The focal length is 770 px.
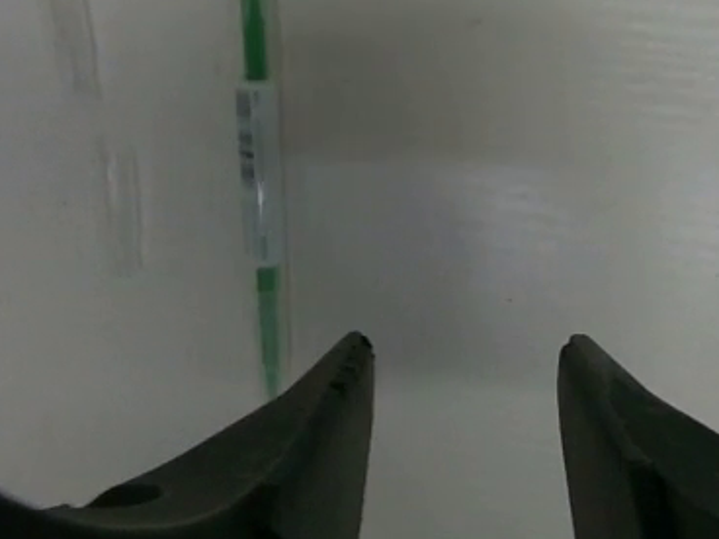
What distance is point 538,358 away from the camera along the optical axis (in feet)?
0.682

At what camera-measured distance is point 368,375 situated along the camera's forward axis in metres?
0.141

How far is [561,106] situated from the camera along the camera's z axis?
0.571 feet

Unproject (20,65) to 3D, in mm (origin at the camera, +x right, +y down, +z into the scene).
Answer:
(-80, -49, 194)

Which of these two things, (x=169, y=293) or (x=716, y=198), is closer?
(x=716, y=198)

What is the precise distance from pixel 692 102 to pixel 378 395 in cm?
11.7

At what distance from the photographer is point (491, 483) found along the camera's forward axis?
0.760ft

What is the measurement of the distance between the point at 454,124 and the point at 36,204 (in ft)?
0.365

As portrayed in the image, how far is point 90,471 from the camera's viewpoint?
0.255m

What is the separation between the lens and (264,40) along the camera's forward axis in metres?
0.179

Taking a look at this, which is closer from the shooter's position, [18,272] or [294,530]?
[294,530]

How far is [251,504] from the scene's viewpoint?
73mm

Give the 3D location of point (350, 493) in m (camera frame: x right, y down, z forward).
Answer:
(-0.001, 0.035, 0.122)

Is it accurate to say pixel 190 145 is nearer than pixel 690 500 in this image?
No

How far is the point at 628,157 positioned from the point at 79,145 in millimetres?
136

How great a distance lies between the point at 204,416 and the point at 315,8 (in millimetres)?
125

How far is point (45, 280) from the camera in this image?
223 millimetres

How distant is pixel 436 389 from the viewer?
0.717 feet

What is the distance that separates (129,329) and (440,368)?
87mm

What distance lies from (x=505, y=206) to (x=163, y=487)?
0.127 m

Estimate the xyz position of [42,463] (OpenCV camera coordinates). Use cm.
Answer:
(-9.7, 6.0, 25.6)

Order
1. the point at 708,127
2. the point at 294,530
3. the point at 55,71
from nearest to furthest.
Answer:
1. the point at 294,530
2. the point at 708,127
3. the point at 55,71

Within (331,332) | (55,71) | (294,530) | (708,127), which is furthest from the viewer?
(331,332)
